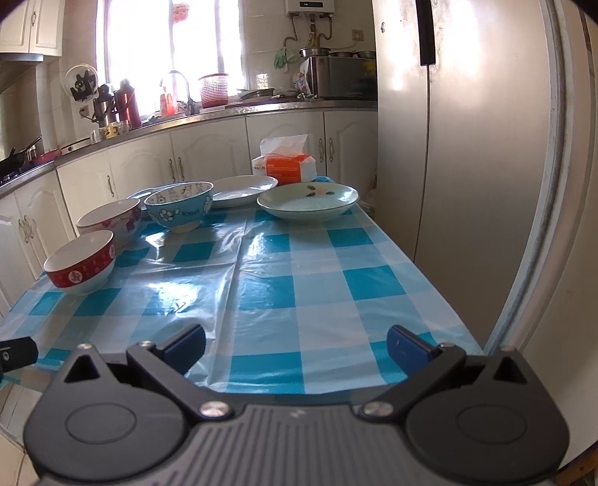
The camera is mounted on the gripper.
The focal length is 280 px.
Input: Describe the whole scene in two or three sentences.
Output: A table with a shiny blue and white checked cover stands in a kitchen, with patterned bowls, shallow dishes and an orange and white tissue pack toward its far side. Behind it are white cabinets, a cluttered counter and a bright window, and a tall silver refrigerator stands on the right. The two black jaws of a gripper are visible in the foreground.
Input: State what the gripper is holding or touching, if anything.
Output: The gripper is open and isn't holding anything.
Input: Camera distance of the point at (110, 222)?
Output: 34.8 centimetres.
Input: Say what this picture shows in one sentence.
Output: A black gripper faces a kitchen table with a blue and white checked cover, on which bowls, plates and a pack of tissues are set out.
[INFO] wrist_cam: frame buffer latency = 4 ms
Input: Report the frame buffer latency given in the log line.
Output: 4 ms
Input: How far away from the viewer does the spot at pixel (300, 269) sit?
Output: 30.5 centimetres.
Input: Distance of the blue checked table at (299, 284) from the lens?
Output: 28.3 centimetres.
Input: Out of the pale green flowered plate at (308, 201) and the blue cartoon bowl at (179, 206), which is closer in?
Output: The blue cartoon bowl.
